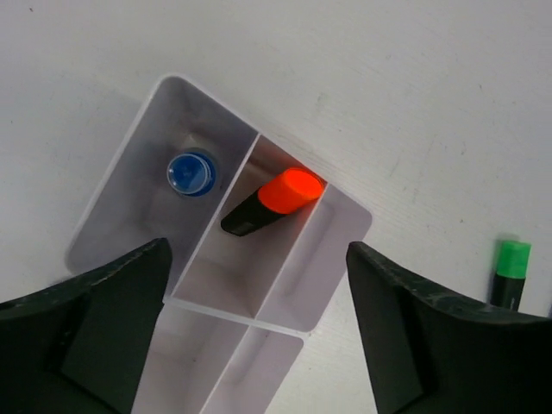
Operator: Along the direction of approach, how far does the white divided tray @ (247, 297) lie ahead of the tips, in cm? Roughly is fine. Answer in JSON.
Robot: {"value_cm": 2}
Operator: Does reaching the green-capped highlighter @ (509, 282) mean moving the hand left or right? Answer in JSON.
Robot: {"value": "right"}
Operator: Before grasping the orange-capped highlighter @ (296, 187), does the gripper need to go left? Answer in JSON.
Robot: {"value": false}
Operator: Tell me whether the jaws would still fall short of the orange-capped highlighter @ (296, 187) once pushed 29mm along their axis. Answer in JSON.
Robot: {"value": true}
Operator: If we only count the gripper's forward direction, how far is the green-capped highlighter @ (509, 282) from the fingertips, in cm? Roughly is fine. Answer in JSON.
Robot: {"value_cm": 7}
